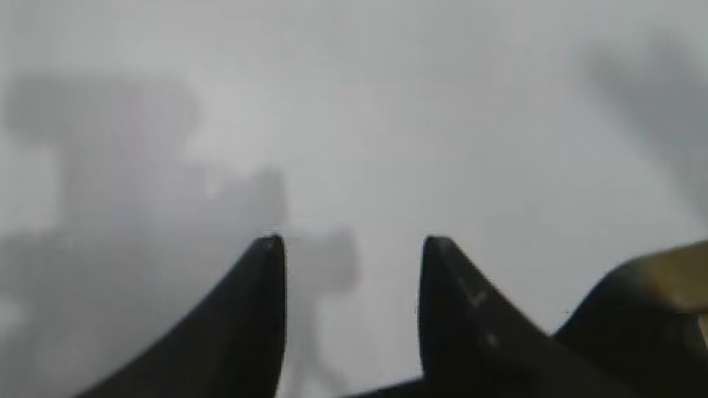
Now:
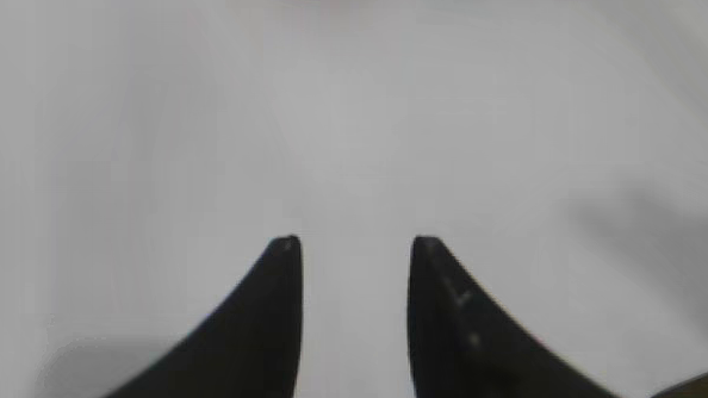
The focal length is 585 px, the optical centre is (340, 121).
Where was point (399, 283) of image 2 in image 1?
[384, 121]
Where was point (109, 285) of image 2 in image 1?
[50, 87]
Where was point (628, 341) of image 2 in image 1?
[617, 208]
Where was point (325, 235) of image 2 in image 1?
[306, 57]
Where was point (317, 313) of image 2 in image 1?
[290, 146]
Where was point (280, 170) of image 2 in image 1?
out of view
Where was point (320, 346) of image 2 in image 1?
[290, 180]
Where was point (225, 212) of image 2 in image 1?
[189, 15]
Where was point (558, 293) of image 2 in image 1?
[555, 151]
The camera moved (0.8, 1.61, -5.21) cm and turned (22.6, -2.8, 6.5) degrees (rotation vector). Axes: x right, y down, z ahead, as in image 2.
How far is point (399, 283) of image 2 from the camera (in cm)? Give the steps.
Match in image 1: (384, 121)
Lens distortion: small
Corrected for the turn = (384, 121) rotated by (-22.6, 2.8, -6.5) degrees = (432, 357)
Shift in y = 357 - 283 = 74 px
Pixels from centre = 357 - 121 = 236 px
Depth = (focal length · move down - pixels from centre · move ahead) / shift = (585 · 1.61 - 236 · (-5.21)) / 74 = (941.85 - (-1229.56)) / 74 = 2171.41 / 74 = 29.3 cm
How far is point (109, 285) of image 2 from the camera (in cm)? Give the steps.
Match in image 1: (50, 87)
Lens distortion: small
Corrected for the turn = (50, 87) rotated by (-22.6, 2.8, -6.5) degrees = (78, 357)
Shift in y = 357 - 285 = 72 px
Pixels from centre = 357 - 121 = 236 px
Depth = (focal length · move down - pixels from centre · move ahead) / shift = (585 · 1.61 - 236 · (-5.21)) / 72 = (941.85 - (-1229.56)) / 72 = 2171.41 / 72 = 30.2 cm
